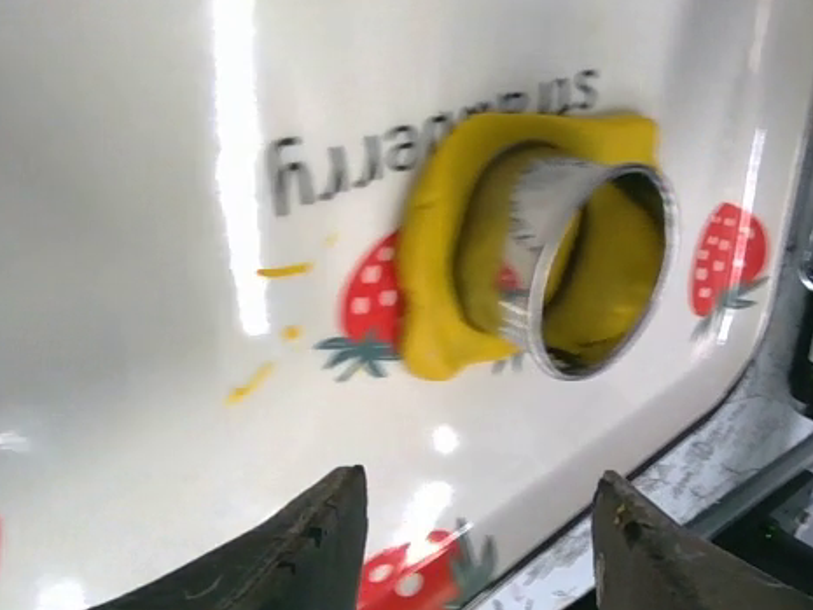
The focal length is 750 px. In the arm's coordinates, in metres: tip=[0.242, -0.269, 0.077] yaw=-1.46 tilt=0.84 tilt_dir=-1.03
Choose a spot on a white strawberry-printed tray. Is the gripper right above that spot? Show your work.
White strawberry-printed tray: pixel (81, 154)
Spot straight below the gripper: (299, 372)
Error right in the picture ~ -0.037 m
Error up in the picture ~ 0.060 m
Picture right, in the arm's axes = (cos(yaw), sin(yaw)) = (cos(-1.46), sin(-1.46)) = (0.111, -0.994)
Picture up, in the arm's axes = (-sin(yaw), cos(yaw)) = (0.994, 0.111)
Move = error right * picture right + error up * picture up = -0.037 * (0.111, -0.994) + 0.060 * (0.994, 0.111) = (0.056, 0.043) m
Target = tip + move = (0.242, -0.269) + (0.056, 0.043) = (0.298, -0.226) m
Length of the move = sqrt(0.056**2 + 0.043**2) = 0.071 m
Lined up (within 0.02 m)? 0.071 >= 0.02, so no
